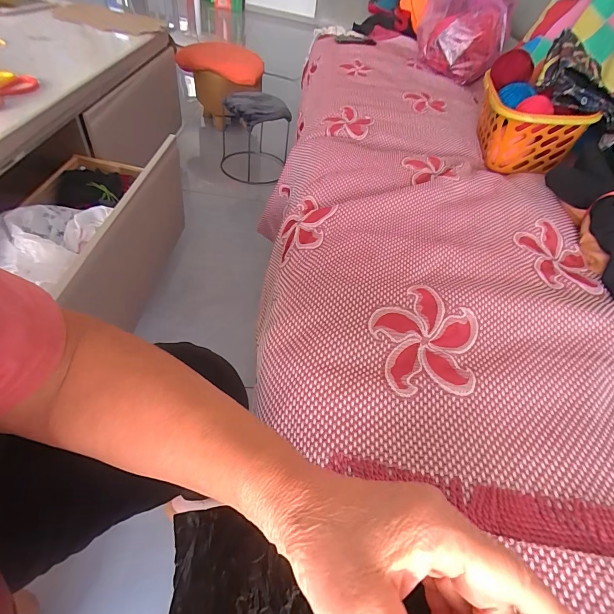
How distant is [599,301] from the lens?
46.7cm

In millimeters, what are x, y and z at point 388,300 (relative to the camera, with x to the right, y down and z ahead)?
(105, -8, 435)

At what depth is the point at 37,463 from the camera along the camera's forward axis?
13.21 inches

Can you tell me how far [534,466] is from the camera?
1.008 ft

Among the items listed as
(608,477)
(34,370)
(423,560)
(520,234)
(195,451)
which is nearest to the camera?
(423,560)

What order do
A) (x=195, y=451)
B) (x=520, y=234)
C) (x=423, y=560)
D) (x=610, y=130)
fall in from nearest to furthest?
(x=423, y=560) → (x=195, y=451) → (x=520, y=234) → (x=610, y=130)

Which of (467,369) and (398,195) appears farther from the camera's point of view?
(398,195)

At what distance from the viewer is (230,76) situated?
1.501m

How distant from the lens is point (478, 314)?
16.65 inches

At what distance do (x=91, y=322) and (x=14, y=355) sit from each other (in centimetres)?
6.4

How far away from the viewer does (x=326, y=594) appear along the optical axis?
0.140 metres

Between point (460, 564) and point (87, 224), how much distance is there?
0.728 m

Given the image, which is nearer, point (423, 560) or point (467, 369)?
point (423, 560)

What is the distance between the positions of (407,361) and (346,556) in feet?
0.855

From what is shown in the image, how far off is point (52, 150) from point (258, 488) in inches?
41.38

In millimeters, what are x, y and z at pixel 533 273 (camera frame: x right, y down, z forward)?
(330, -49, 491)

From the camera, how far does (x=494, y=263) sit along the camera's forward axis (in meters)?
0.494

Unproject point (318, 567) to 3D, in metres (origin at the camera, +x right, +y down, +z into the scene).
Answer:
(0.005, 0.111, 0.148)

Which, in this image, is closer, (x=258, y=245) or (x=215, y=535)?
(x=215, y=535)

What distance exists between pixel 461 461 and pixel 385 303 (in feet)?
0.640

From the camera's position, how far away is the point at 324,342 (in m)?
0.403

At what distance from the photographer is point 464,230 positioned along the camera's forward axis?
54.3cm

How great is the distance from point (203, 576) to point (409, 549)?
23.9cm
